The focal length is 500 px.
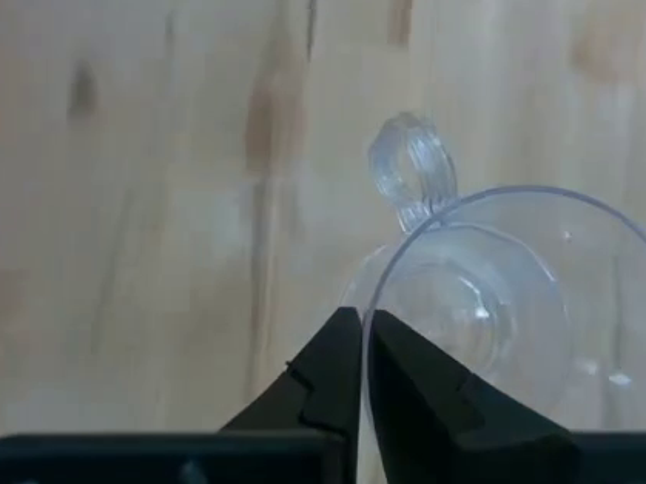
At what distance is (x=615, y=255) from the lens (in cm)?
26.2

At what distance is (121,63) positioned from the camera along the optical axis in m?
0.189

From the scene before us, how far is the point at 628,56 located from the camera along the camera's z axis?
265 mm

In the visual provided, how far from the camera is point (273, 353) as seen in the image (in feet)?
0.679

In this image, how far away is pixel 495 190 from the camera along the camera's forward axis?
23.2 cm

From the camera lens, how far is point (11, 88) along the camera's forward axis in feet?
0.583

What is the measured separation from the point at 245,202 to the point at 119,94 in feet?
0.206

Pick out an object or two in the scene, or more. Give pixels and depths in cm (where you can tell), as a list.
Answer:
- little handle (409, 168): 22.4 cm
- small clear cup (529, 330)

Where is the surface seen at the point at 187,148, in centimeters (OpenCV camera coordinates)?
(-5.4, -3.7, 19.6)

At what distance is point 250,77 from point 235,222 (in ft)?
0.196

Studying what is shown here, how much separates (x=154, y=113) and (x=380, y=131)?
0.094m

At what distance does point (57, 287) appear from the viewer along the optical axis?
18.2 cm

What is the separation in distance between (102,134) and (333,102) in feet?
0.309

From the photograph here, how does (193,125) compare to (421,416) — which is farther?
(193,125)

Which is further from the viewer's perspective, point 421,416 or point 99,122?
point 99,122

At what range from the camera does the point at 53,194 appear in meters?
0.182

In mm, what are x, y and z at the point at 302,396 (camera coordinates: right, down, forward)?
(-3, 21, 66)
